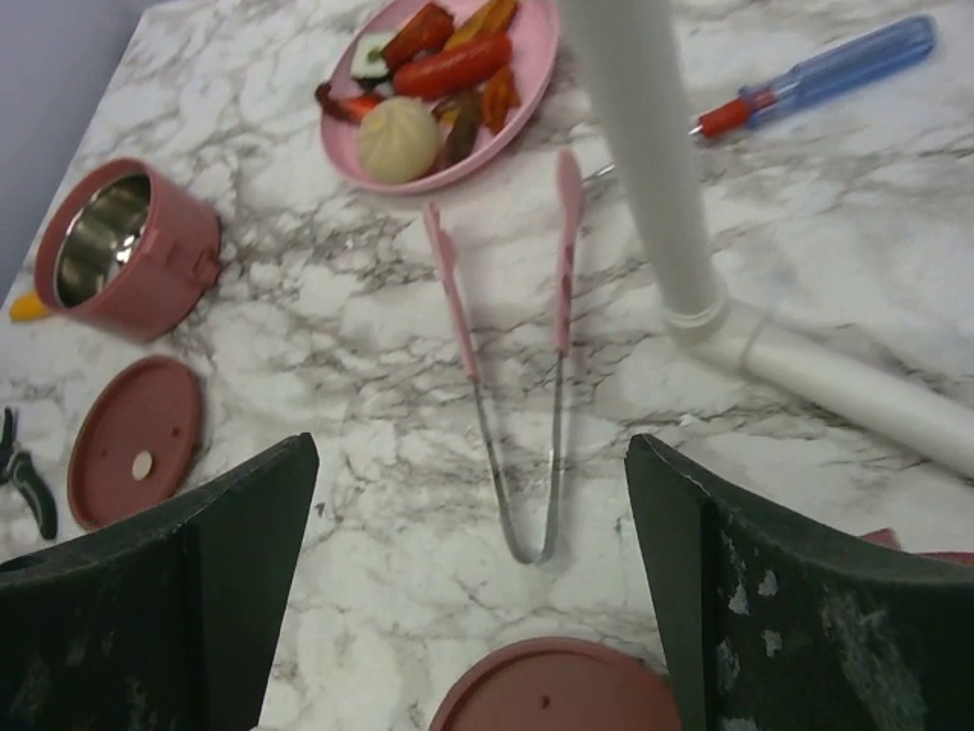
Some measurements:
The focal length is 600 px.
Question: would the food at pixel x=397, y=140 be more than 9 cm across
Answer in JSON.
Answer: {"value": false}

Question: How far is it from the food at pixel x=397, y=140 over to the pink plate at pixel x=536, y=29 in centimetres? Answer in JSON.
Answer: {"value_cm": 14.1}

